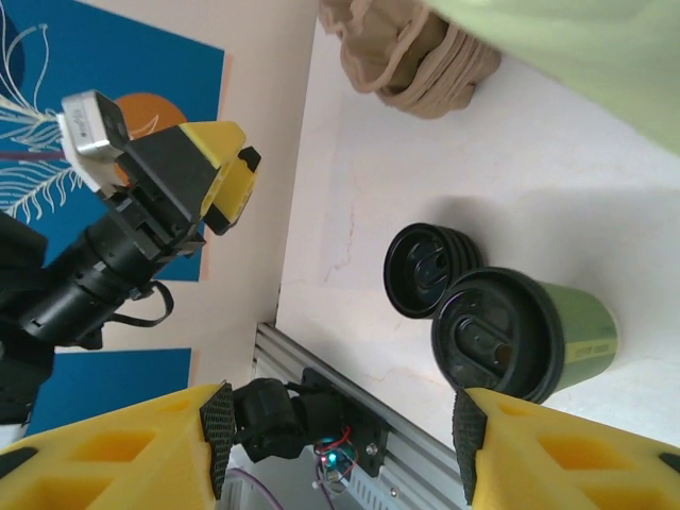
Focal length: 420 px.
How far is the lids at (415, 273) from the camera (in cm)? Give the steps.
Physical span ~ 9.3 cm
Endpoints: (390, 299), (457, 232)
Apparent span = sqrt((457 - 390)**2 + (299 - 232)**2) = 95 px
Depth = focal length * physical span / apparent span = 420 * 9.3 / 95 = 41.1 cm
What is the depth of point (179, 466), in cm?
6.6
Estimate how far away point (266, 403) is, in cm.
48.5
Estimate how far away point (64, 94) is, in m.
0.615
